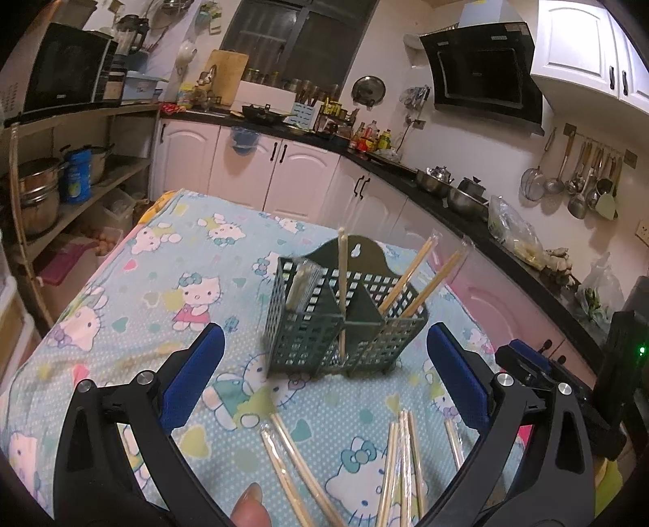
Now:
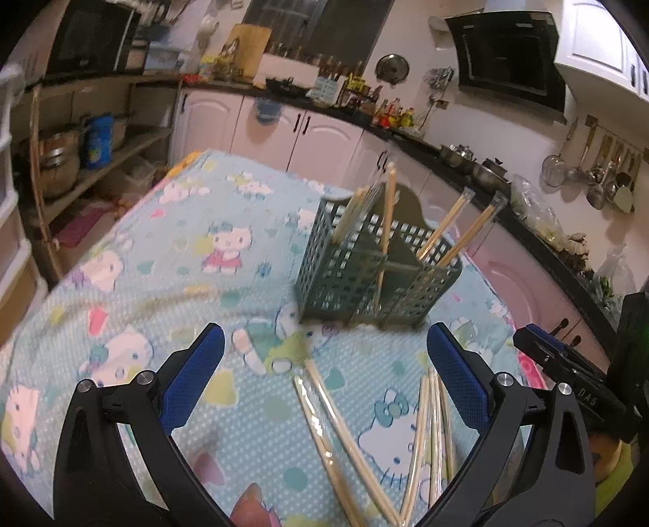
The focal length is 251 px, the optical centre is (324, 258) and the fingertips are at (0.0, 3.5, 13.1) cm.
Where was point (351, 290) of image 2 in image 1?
[317, 340]
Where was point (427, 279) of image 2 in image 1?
[391, 331]
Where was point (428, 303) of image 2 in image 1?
[396, 350]
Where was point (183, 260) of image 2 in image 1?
[155, 316]
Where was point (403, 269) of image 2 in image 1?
[365, 325]
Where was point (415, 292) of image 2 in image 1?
[381, 343]
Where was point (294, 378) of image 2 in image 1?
[261, 431]
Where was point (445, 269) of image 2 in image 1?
[410, 320]
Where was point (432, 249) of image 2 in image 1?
[399, 296]
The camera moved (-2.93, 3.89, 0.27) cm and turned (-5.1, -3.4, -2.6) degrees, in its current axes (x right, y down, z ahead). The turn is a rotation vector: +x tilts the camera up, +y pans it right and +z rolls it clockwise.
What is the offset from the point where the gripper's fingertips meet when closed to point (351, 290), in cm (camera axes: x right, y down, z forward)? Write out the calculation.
Match in image 1: (317, 340)
Lens distortion: too large to triangulate
Estimated depth ≈ 26.4 cm
Right of the camera = (x − centre x) × depth / focal length = (351 − 324) × 26.4 / 251 = 2.8 cm
Down from the camera = (y − centre y) × depth / focal length = (290 − 258) × 26.4 / 251 = 3.4 cm
Offset = (right, down, depth) − fingertips = (2.8, 3.4, 26.4) − (0.0, 3.5, 13.1) = (2.8, -0.1, 13.3) cm
Between the fingers? no
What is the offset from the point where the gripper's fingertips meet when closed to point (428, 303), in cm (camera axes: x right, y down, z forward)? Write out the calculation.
Match in image 1: (396, 350)
Lens distortion: too large to triangulate
Estimated depth ≈ 30.4 cm
Right of the camera ≈ 13.6 cm
Down from the camera ≈ 5.8 cm
Offset = (right, down, depth) − fingertips = (13.6, 5.8, 30.4) − (0.0, 3.5, 13.1) = (13.6, 2.3, 17.3) cm
Between the fingers? no
